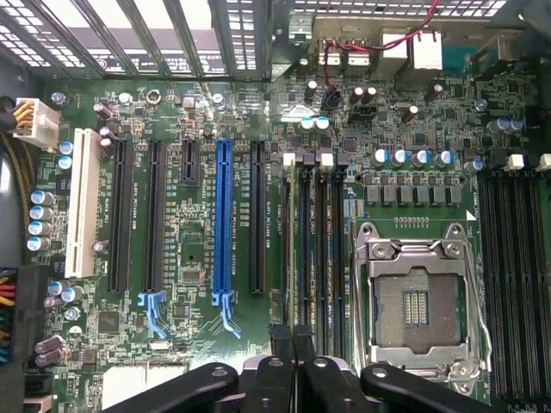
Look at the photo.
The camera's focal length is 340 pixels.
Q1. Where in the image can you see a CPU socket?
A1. 417,302

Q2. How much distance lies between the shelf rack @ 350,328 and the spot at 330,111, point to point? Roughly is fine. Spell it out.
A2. Not found

